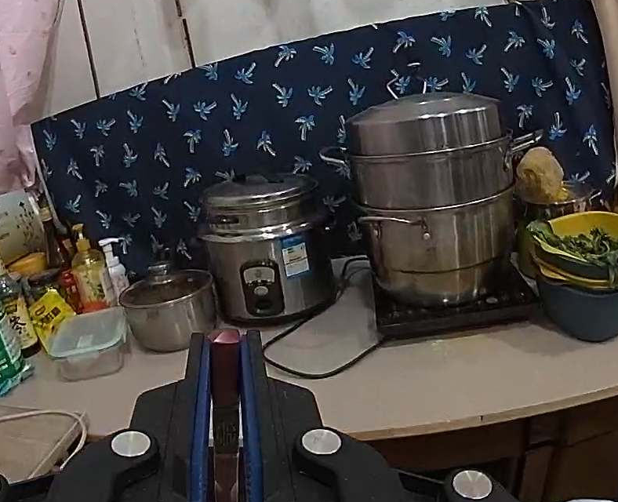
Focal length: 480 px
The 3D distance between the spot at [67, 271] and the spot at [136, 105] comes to 433 mm.
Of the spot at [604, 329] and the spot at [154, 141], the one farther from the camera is the spot at [154, 141].
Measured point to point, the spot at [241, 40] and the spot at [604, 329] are 1011 mm apart.
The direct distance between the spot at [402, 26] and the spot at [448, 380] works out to 740 mm.
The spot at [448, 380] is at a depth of 663 mm.
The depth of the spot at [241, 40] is 1122 mm.
